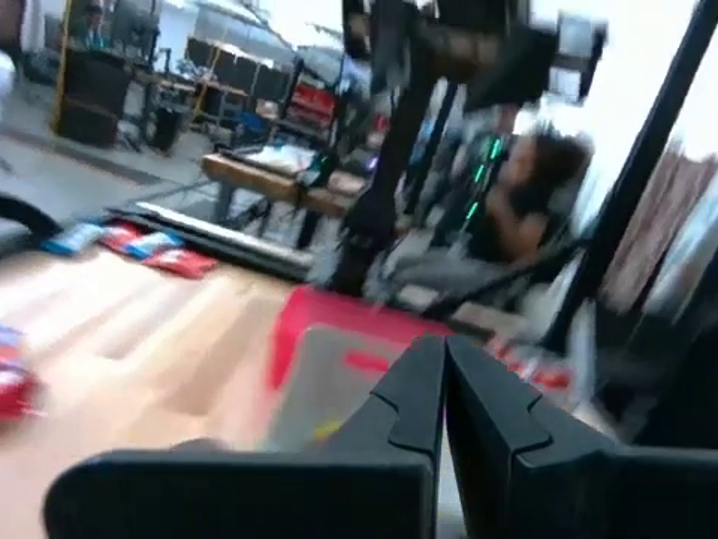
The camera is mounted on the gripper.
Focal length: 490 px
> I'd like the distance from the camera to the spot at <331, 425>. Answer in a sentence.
It's roughly 0.418 metres from the lens.
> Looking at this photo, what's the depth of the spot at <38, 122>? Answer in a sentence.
The spot at <38, 122> sits about 4.967 metres away.
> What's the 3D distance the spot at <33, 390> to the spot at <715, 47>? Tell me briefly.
approx 0.896 metres
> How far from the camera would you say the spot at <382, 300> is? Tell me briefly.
Roughly 0.759 metres from the viewpoint.
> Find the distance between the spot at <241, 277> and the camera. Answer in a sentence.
That's 0.727 metres.
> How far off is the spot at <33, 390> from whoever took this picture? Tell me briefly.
Approximately 0.368 metres.
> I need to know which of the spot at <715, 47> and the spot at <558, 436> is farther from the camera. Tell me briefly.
the spot at <715, 47>
